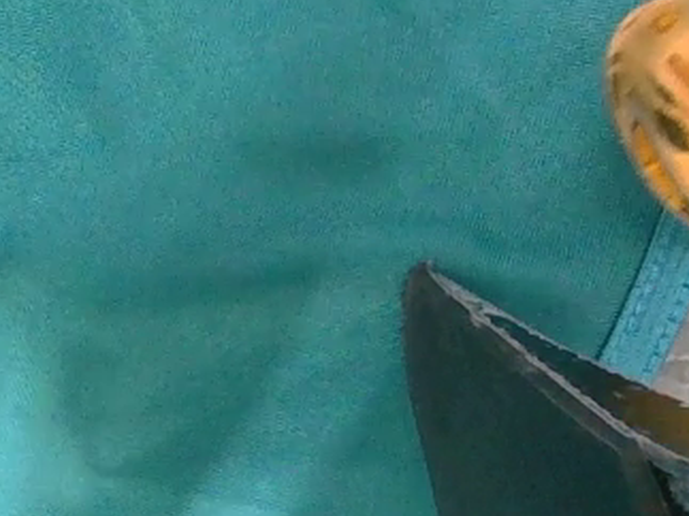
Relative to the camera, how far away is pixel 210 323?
6.35 inches

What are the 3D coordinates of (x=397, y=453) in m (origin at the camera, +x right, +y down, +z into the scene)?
(0.008, 0.033, 0.163)

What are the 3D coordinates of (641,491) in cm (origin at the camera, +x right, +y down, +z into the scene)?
(2.3, 1.9, 8.2)

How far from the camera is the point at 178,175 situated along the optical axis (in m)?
0.158

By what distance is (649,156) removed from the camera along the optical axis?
0.144 m

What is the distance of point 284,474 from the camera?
0.164 meters

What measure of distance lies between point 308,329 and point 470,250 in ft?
0.098

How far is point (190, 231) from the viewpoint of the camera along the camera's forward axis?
159mm

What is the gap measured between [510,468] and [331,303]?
56 millimetres

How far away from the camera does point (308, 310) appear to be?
160 millimetres

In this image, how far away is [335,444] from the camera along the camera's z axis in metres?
0.163

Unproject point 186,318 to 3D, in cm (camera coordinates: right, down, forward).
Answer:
(-2.8, 1.1, 16.1)

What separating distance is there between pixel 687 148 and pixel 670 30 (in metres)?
0.017

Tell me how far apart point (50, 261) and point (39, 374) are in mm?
21

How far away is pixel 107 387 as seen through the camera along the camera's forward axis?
16.3cm

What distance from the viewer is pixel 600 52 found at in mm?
153
